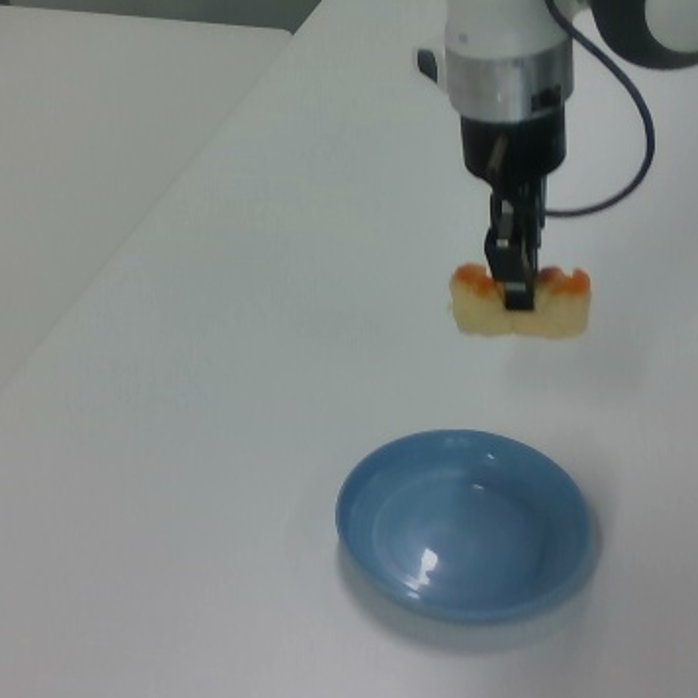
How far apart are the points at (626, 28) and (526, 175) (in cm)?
16.6
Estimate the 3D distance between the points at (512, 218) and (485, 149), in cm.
5.7
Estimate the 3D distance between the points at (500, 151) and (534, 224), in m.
0.075
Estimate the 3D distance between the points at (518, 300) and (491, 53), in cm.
22.0
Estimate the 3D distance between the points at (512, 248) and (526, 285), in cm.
8.3
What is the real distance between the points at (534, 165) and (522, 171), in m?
0.009
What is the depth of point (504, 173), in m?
0.859
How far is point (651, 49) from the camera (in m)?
0.716
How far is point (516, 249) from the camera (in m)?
0.863
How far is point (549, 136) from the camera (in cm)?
84.8
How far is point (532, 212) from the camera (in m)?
0.892
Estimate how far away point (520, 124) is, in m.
0.840
